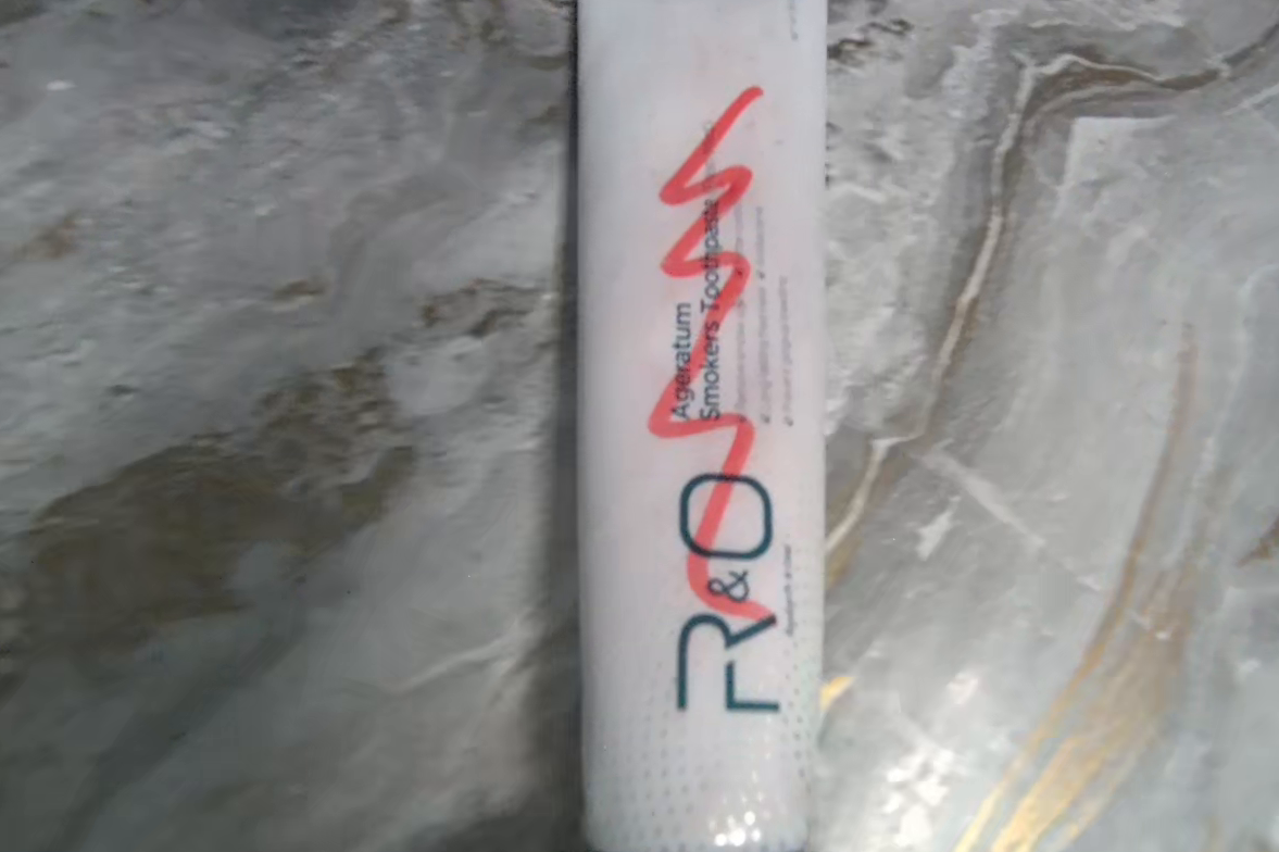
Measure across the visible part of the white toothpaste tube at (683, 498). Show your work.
Actual size ≈ 3.4 cm
Edges: (579, 498), (823, 498)
Apparent size = 823 - 579 = 244 px
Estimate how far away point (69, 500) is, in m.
0.11
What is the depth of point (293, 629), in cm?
11.0
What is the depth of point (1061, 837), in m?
0.12
